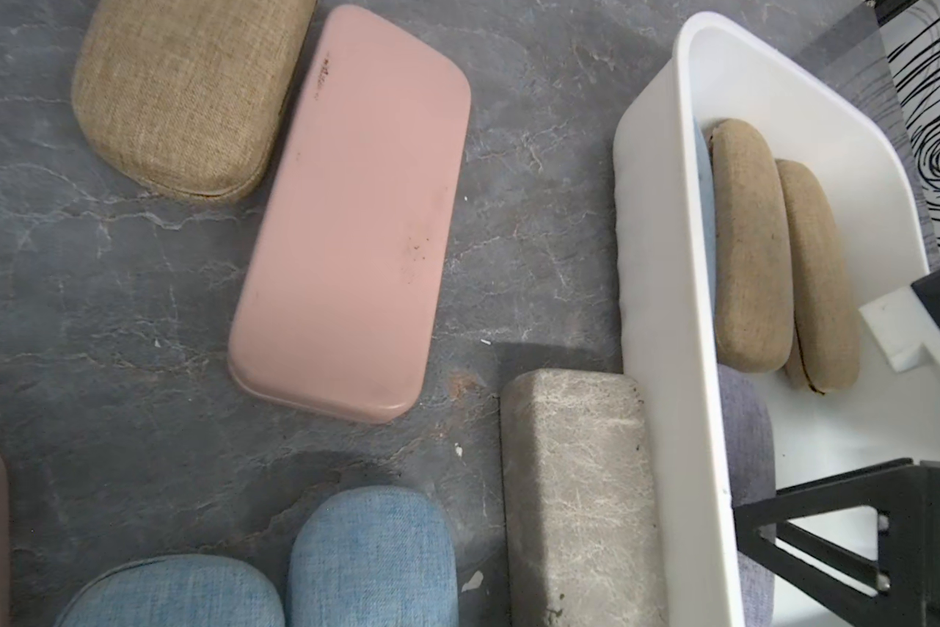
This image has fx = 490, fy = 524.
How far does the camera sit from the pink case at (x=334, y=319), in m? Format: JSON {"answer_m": 0.178}
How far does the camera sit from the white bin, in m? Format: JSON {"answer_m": 0.301}
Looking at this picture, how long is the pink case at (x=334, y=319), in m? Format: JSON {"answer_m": 0.162}
